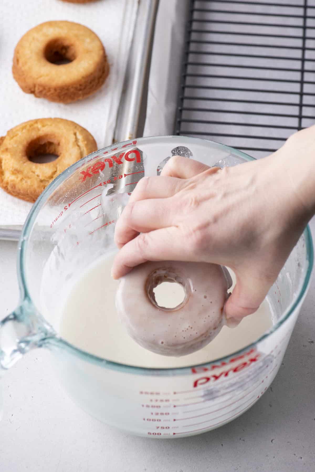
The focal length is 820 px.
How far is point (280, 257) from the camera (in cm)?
43.7
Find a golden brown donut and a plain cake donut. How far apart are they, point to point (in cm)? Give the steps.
Golden brown donut: pixel (56, 50), depth ≈ 77.5 cm
Plain cake donut: pixel (179, 318), depth ≈ 47.5 cm
Gap across the image ≈ 24.8 cm
Depth gap = 77.5 − 47.5 = 30.0 cm
Total distance = √(gap across the image² + depth gap²) = √(24.8² + 30.0²) = 38.9 cm
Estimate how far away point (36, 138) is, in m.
0.698
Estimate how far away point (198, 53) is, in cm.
72.9
